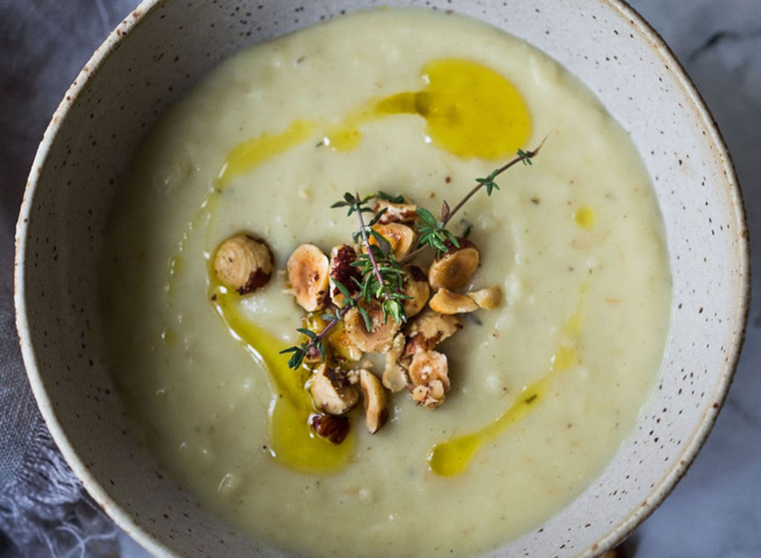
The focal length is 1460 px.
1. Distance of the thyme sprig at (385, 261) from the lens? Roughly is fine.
27 cm
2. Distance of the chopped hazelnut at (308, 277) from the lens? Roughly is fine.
28 cm
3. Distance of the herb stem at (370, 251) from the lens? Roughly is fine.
27 cm
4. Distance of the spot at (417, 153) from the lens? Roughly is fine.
28 cm
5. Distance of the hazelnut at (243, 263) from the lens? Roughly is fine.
27 cm
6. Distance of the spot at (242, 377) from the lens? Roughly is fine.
28 cm
